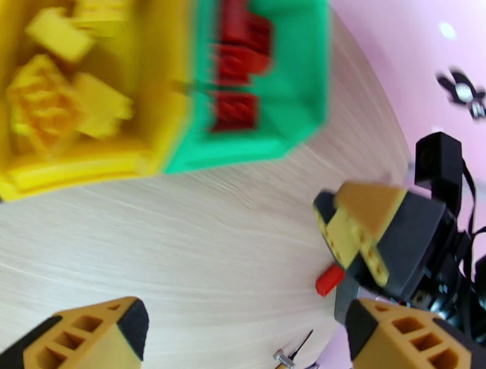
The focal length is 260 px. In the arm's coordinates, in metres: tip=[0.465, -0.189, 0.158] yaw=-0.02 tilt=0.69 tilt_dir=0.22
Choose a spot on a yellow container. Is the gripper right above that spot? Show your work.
Yellow container: at (140, 62)
Where the gripper would land: (136, 202)
Gap right in the picture: about 0.004 m
Gap up in the picture: about 0.110 m
Picture right, in the arm's axes = (cos(yaw), sin(yaw)) = (cos(-0.02), sin(-0.02)) = (1.000, -0.020)
Picture up, in the arm's axes = (-sin(yaw), cos(yaw)) = (0.020, 1.000)
Move = gap right * picture right + gap up * picture up = 0.004 * (1.000, -0.020) + 0.110 * (0.020, 1.000) = (0.006, 0.110) m
Target = tip + move = (0.465, -0.189) + (0.006, 0.110) = (0.471, -0.079) m
Length of the move = sqrt(0.006^2 + 0.110^2) = 0.110 m
Lined up (within 0.02 m)? 0.110 >= 0.02, so no
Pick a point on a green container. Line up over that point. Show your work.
Green container: at (292, 91)
Where the gripper would land: (136, 202)
Gap right in the picture: about 0.125 m
Gap up in the picture: about 0.089 m
Picture right, in the arm's axes = (cos(yaw), sin(yaw)) = (cos(-0.02), sin(-0.02)) = (1.000, -0.020)
Picture up, in the arm's axes = (-sin(yaw), cos(yaw)) = (0.020, 1.000)
Move = gap right * picture right + gap up * picture up = 0.125 * (1.000, -0.020) + 0.089 * (0.020, 1.000) = (0.127, 0.086) m
Target = tip + move = (0.465, -0.189) + (0.127, 0.086) = (0.592, -0.103) m
Length of the move = sqrt(0.127^2 + 0.086^2) = 0.153 m
Lined up before the move (within 0.02 m)? 0.153 >= 0.02, so no
